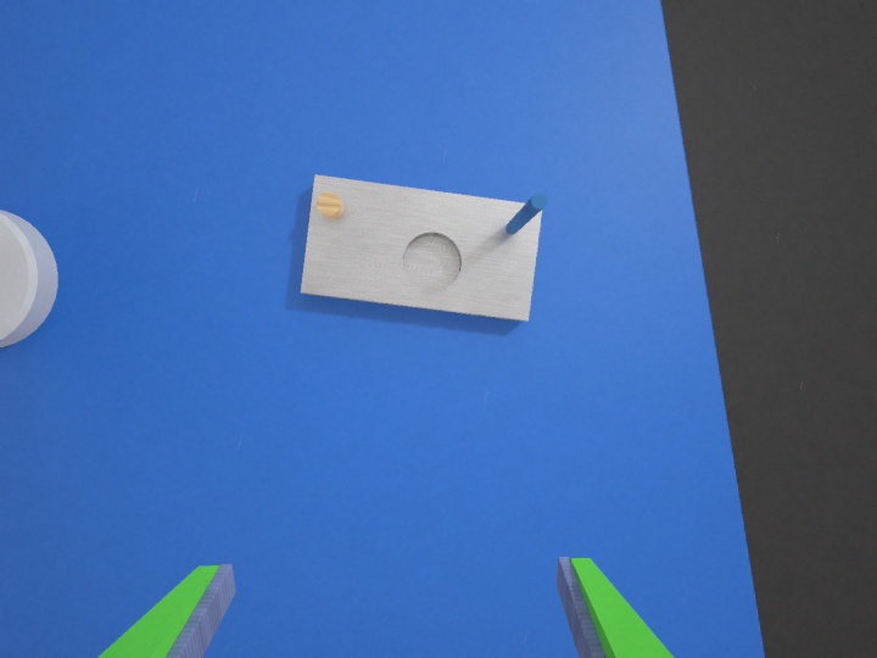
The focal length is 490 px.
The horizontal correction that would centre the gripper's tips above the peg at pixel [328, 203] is 13.2 cm.
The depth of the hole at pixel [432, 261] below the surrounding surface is 1.4 cm.
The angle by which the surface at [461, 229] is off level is 0 deg.
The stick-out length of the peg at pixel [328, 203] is 1.1 cm.
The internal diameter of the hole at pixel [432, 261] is 3.7 cm.
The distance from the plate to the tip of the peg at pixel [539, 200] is 7.0 cm.
